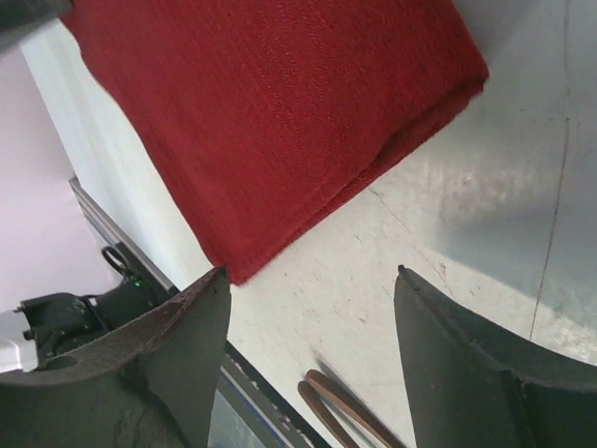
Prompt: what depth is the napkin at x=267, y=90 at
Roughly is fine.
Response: About 18 cm

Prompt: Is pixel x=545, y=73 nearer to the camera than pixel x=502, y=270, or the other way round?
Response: Pixel x=545, y=73

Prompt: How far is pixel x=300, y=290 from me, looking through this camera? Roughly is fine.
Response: About 25 cm

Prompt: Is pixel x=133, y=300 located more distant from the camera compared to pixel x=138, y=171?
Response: Yes

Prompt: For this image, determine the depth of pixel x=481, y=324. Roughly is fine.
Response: About 10 cm

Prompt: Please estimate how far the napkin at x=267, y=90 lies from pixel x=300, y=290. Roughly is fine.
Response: About 12 cm

